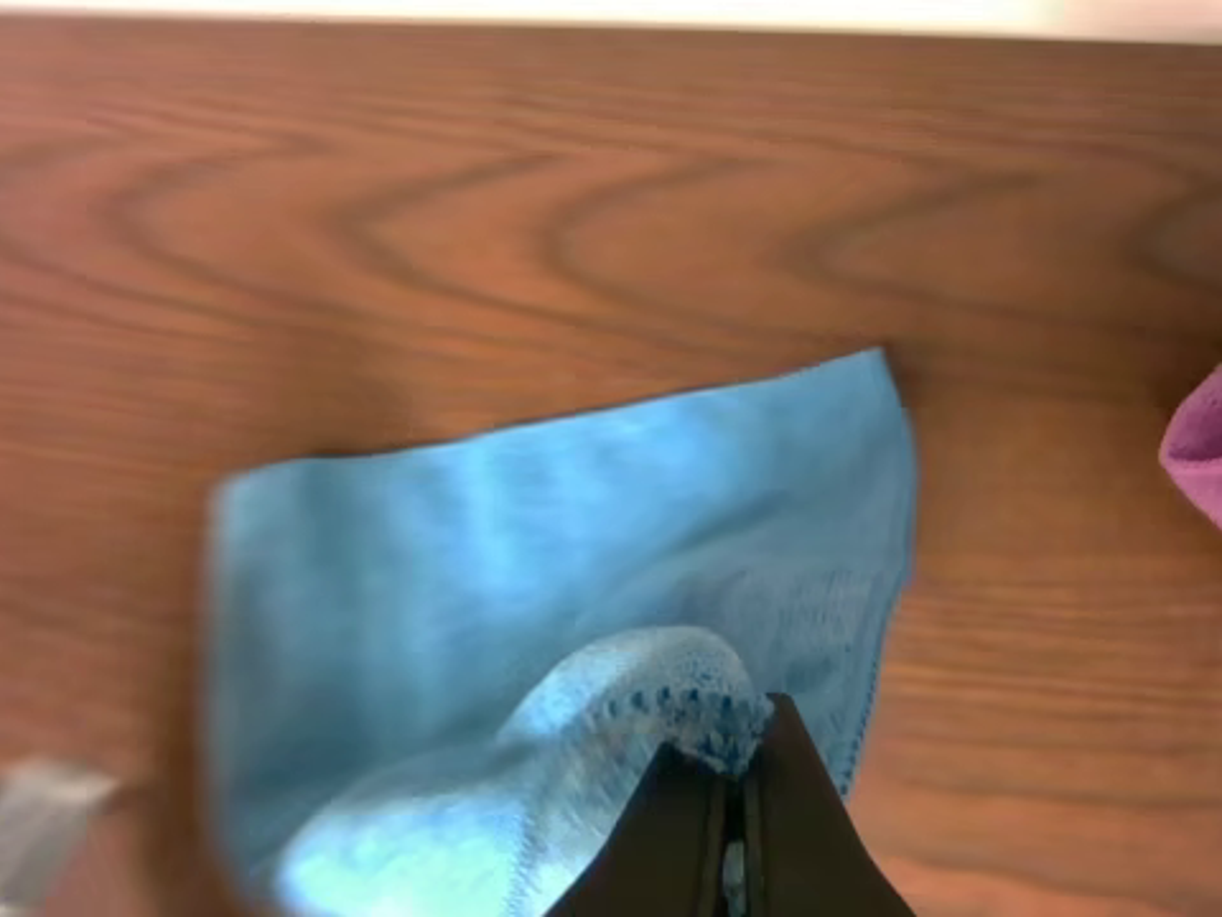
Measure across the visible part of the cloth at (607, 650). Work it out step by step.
True size ≈ 26.8 cm
Endpoints: (210, 726), (898, 595)
Size in pixels = sqrt((898 - 210)^2 + (726 - 595)^2) = 700 px
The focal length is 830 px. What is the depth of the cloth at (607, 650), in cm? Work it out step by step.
Distance = focal length * true size / size in pixels = 830 * 26.8 / 700 = 31.8 cm
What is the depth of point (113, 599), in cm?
33.1
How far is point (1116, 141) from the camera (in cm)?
33.5
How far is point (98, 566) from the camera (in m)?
0.335
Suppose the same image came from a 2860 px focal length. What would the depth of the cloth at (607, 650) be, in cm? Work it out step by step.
Distance = focal length * true size / size in pixels = 2860 * 26.8 / 700 = 109.5 cm
